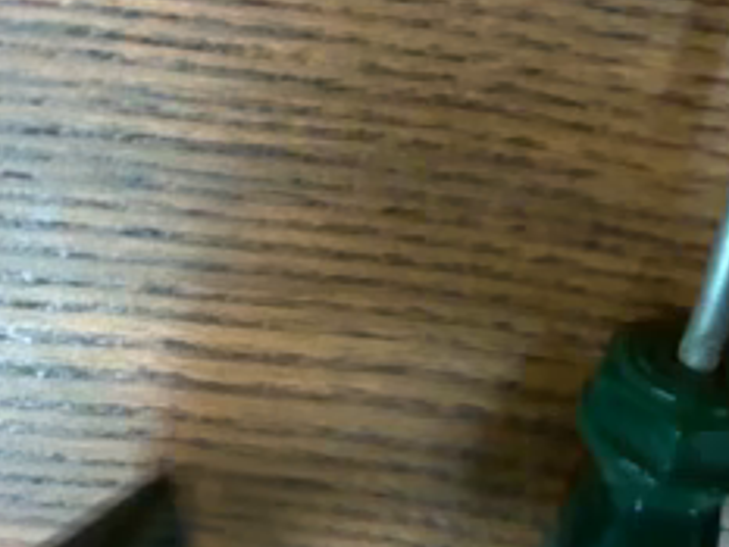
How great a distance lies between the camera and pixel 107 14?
7.8 cm

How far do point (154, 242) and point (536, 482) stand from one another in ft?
0.134

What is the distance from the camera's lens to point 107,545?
0.084 metres

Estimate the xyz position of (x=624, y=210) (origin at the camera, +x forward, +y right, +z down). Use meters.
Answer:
(0.081, 0.021, -0.005)

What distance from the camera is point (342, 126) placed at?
0.264ft

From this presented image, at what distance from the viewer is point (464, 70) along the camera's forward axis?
7.7 centimetres

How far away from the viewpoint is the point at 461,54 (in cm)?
7.6

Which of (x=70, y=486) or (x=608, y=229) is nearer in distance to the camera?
(x=608, y=229)

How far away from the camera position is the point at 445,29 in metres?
0.075

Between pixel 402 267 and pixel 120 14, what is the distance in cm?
3.0

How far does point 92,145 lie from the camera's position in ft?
0.275

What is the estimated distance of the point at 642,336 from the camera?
0.267 feet

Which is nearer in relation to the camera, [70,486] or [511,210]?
[511,210]

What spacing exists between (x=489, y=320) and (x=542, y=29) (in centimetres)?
2.6

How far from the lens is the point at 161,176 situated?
0.278 feet

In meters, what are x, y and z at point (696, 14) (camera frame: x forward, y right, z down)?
(0.072, 0.025, -0.019)

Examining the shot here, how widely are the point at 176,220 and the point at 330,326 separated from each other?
16mm

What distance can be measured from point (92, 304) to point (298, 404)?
0.020m

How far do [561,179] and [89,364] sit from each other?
0.045 meters

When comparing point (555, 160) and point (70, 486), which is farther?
point (70, 486)

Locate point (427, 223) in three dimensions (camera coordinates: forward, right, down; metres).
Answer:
(0.084, 0.005, -0.004)
